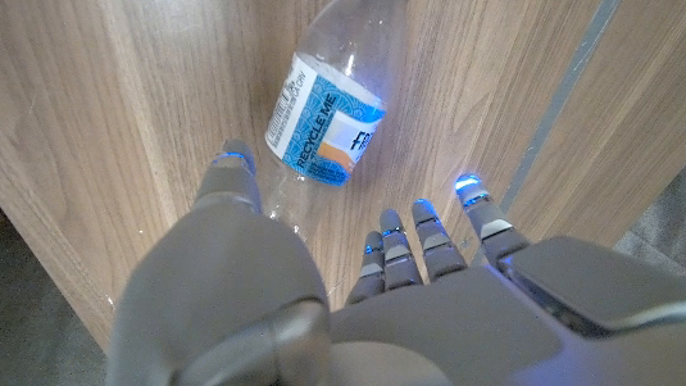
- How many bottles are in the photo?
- There is one bottle.
- I need the actual distance from point (550, 175) to point (648, 119), not the on-screen one. [centimeters]
- Around 11 centimetres
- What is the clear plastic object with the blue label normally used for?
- Holding a drink
- Let me know the depth of point (540, 237). [centimeters]
- Around 41 centimetres
- How far away does the bottle @ (328, 105) sit from the point where this was shot (centimeters)?
- Around 16 centimetres
- From where this photo was taken, how far away is point (493, 13) (centimeters)?
- Around 23 centimetres
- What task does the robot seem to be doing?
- Reaching to grasp a bottle
